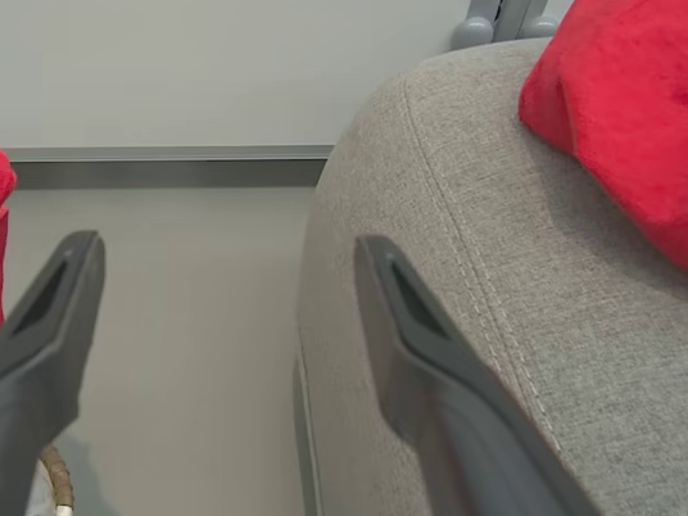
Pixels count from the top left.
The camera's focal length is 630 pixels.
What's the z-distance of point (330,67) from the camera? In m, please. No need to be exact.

0.66m

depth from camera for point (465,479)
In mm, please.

73mm

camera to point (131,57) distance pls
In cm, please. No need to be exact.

61cm

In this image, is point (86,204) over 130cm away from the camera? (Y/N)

N

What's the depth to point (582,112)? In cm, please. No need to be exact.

25cm

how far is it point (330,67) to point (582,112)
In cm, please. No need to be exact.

45cm

